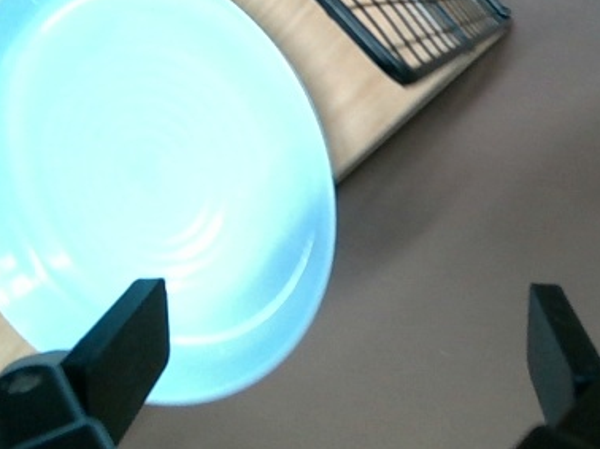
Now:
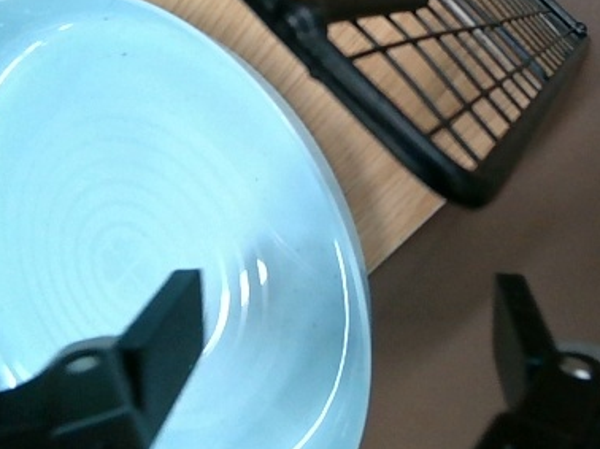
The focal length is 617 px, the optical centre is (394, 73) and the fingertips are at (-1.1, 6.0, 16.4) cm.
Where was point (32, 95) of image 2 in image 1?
[74, 39]
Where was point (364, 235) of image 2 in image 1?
[332, 149]
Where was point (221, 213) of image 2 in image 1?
[225, 131]
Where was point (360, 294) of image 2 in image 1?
[328, 191]
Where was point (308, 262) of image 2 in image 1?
[290, 169]
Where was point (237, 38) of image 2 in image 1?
[244, 0]
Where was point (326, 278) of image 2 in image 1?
[303, 178]
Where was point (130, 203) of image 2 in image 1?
[153, 123]
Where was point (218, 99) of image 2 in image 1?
[229, 44]
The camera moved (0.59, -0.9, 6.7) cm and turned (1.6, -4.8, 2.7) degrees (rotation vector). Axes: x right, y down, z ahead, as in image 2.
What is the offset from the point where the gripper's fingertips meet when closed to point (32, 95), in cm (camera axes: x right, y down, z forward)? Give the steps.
Match in image 1: (74, 39)
Lens distortion: small
With the camera's turn undone = (74, 39) rotated by (-1.6, 4.8, -2.7) degrees = (136, 71)
Parallax in x = 136 − 32 = 104 px
Pixels from centre = 136 − 394 = -258 px
Depth = (focal length × move right − pixels from centre × move ahead) ÷ parallax = (617 × 0.59 − (-258) × 6.7) ÷ 104 = (364.03 − (-1728.6)) ÷ 104 = 2092.63 ÷ 104 = 20.1 cm
Right of the camera = (x − centre x) × depth ÷ focal length = (32 − 394) × 20.1 ÷ 617 = -11.8 cm
Down from the camera = (y − centre y) × depth ÷ focal length = (95 − 73) × 20.1 ÷ 617 = 0.7 cm
Offset = (right, down, depth) − fingertips = (-11.8, 0.7, 20.1) − (-1.1, 6.0, 16.4) = (-10.7, -5.3, 3.7) cm
Is that point where the fingertips would close? no
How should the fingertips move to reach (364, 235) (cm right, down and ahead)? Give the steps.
Match in image 1: (332, 149)
Lens distortion: small
With the camera's turn undone = (332, 149) rotated by (-1.6, 4.8, -2.7) degrees = (388, 168)
Parallax in y = 168 − 235 = -67 px
Pixels from centre = 168 − 73 = 95 px
Depth = (focal length × move down − pixels from centre × move ahead) ÷ parallax = (617 × (-0.9) − 95 × 6.7) ÷ (-67) = (-555.3 − 636.5) ÷ (-67) = -1191.8 ÷ (-67) = 17.8 cm
Right of the camera = (x − centre x) × depth ÷ focal length = (364 − 394) × 17.8 ÷ 617 = -0.9 cm
Down from the camera = (y − centre y) × depth ÷ focal length = (235 − 73) × 17.8 ÷ 617 = 4.7 cm
Offset = (right, down, depth) − fingertips = (-0.9, 4.7, 17.8) − (-1.1, 6.0, 16.4) = (0.2, -1.3, 1.4) cm
Is that point where the fingertips would close? no
